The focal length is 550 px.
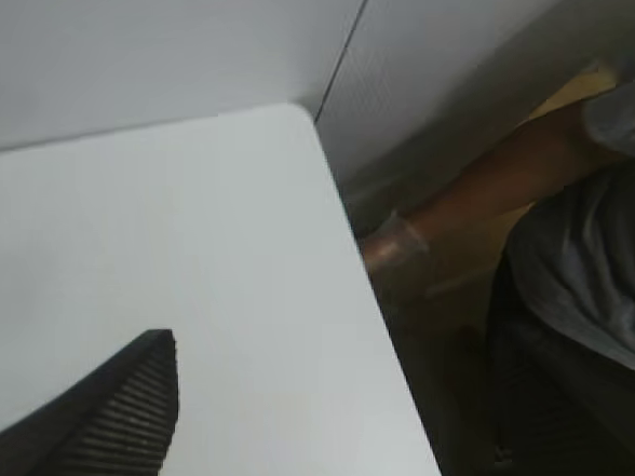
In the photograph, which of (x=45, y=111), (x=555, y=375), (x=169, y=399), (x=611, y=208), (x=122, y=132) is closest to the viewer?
(x=555, y=375)

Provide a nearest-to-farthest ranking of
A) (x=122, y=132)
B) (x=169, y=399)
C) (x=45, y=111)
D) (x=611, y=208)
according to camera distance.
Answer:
1. (x=169, y=399)
2. (x=45, y=111)
3. (x=122, y=132)
4. (x=611, y=208)

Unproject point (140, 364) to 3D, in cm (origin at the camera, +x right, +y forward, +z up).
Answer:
(-3.2, 10.2, -2.3)

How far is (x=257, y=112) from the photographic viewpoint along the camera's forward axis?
1.545 ft

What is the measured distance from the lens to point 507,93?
0.58m

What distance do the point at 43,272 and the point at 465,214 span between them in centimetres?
40.6

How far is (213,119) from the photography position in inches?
18.05

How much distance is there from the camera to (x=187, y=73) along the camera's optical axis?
370 millimetres

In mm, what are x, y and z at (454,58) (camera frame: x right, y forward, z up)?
(115, 466, 152)

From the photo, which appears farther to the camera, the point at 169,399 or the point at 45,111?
the point at 45,111

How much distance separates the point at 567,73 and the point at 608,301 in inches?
9.52

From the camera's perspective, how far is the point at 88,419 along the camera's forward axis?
84 mm

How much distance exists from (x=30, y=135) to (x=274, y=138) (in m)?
0.18

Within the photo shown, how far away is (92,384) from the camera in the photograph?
3.72 inches

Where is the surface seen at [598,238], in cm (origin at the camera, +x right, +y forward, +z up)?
(26.4, 52.0, 0.0)

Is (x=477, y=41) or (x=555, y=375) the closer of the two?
(x=555, y=375)

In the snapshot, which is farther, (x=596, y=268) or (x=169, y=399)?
(x=596, y=268)

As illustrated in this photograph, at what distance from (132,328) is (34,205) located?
115mm

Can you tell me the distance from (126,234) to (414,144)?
1.162 ft

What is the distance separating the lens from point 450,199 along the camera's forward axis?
1.964ft

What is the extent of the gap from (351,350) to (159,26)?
287 mm

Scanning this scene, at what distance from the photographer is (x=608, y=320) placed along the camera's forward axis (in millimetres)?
513

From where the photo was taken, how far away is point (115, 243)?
1.396 ft
